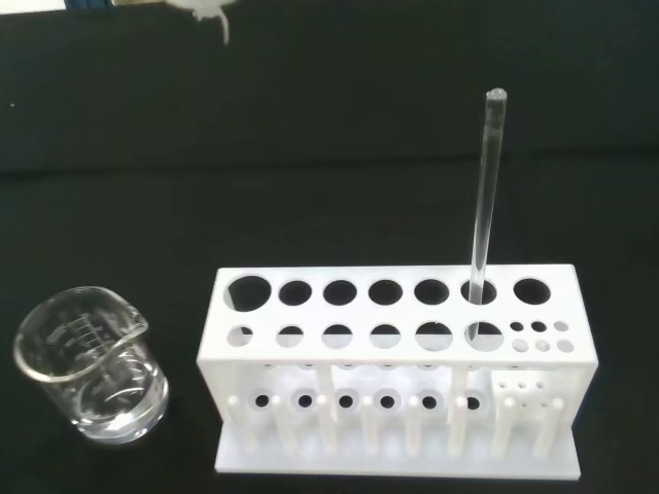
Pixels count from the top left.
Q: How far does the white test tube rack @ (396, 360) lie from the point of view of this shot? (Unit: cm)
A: 35.8 cm
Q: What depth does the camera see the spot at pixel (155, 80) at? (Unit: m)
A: 0.732 m
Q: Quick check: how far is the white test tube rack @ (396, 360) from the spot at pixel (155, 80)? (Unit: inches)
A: 20.3 in
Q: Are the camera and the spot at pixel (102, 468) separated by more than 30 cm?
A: Yes
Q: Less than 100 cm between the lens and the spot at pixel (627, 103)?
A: Yes
